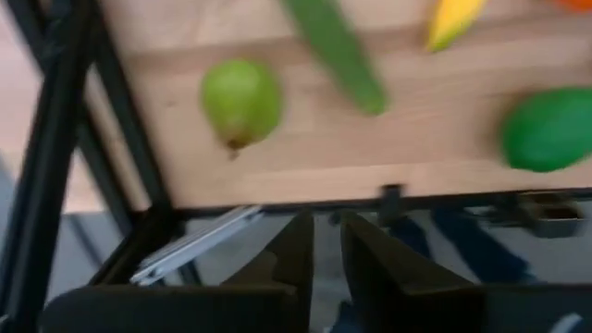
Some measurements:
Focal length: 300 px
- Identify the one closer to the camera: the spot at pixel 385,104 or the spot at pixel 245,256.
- The closer one is the spot at pixel 385,104.
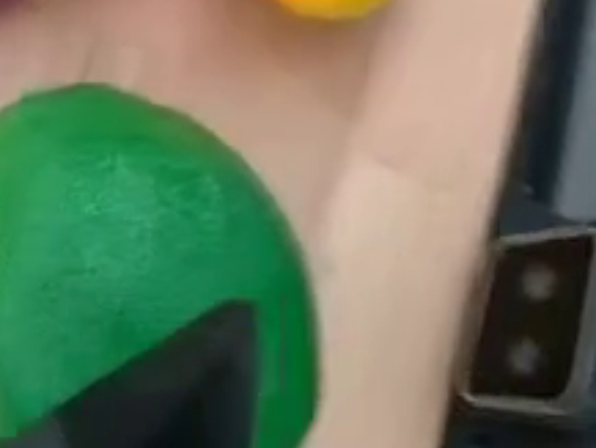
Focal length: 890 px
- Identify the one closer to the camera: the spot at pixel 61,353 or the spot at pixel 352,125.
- The closer one is the spot at pixel 61,353.
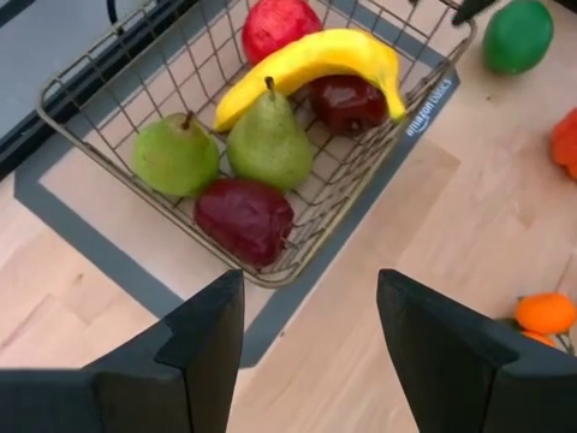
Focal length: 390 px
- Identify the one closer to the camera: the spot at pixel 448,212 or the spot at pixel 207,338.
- The closer one is the spot at pixel 207,338.
